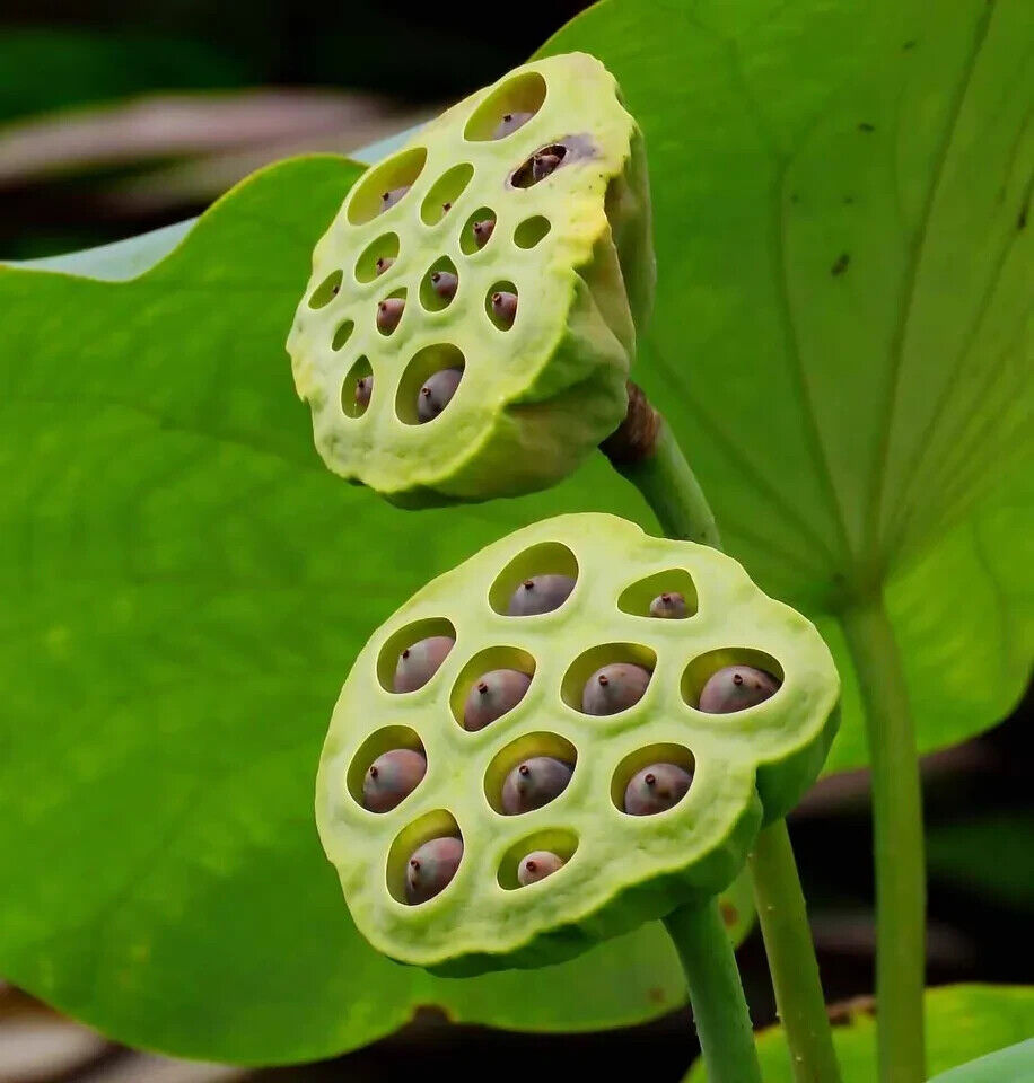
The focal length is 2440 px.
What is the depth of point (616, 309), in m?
0.444
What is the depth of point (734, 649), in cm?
40.7
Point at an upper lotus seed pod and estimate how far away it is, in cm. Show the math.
Pixel: (488, 256)
Opposite edges: (390, 500), (596, 60)
Span in the image = √((596 − 390)² + (500 − 60)²) = 486 px
True span ≈ 9.0 cm
Depth = focal length × true span ÷ span in the image = 2440 × 9.0 ÷ 486 = 45.2 cm
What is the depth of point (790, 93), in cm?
58.5
